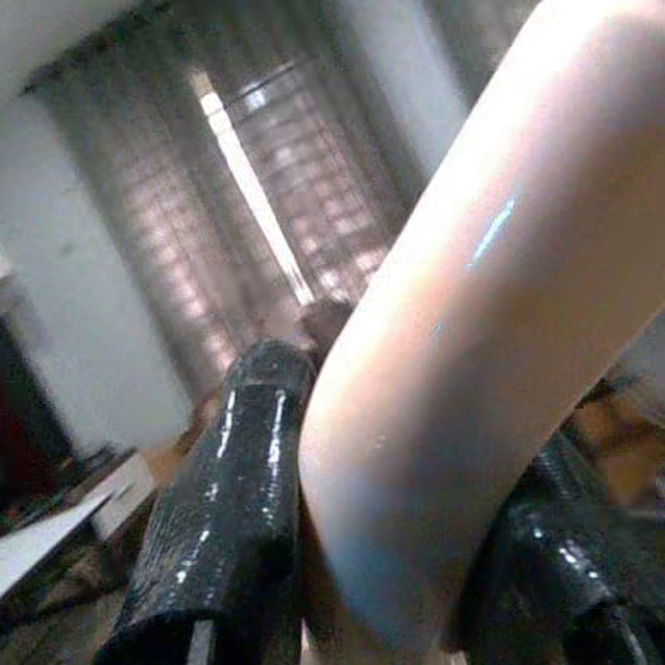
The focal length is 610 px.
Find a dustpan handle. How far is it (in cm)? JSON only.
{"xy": [514, 293], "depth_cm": 5.6}
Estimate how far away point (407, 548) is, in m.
0.063
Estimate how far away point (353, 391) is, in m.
0.061
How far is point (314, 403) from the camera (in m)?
0.066
